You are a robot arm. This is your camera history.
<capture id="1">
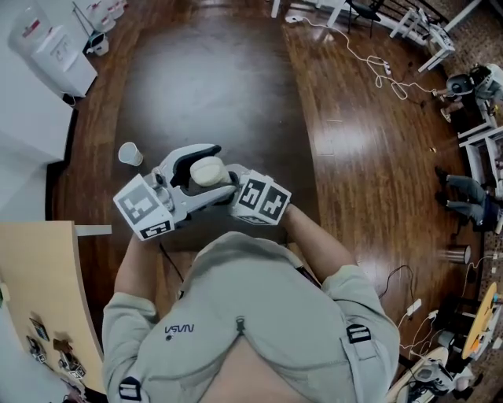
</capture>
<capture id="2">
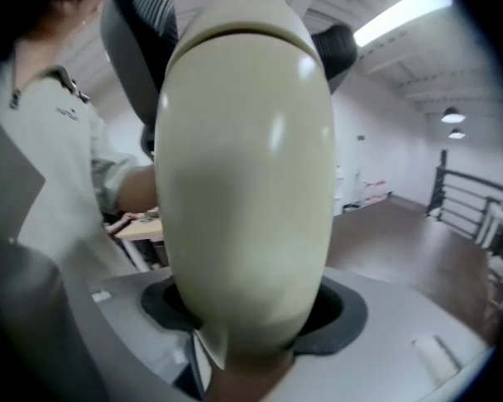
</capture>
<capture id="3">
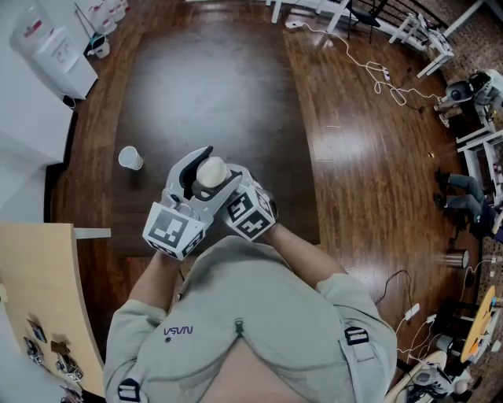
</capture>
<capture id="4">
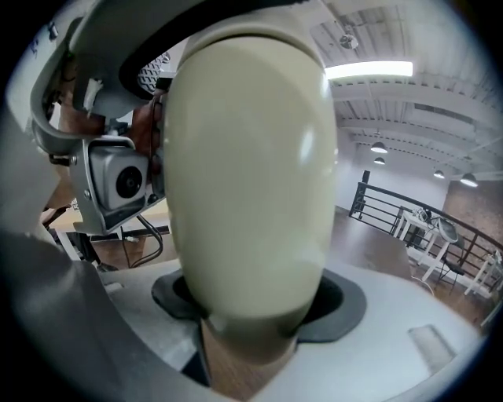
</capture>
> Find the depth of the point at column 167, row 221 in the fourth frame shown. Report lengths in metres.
0.61 metres
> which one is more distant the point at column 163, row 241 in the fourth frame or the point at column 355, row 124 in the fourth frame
the point at column 355, row 124 in the fourth frame
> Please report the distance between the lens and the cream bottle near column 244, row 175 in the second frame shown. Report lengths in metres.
0.04 metres
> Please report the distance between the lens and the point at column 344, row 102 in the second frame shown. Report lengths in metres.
1.47 metres
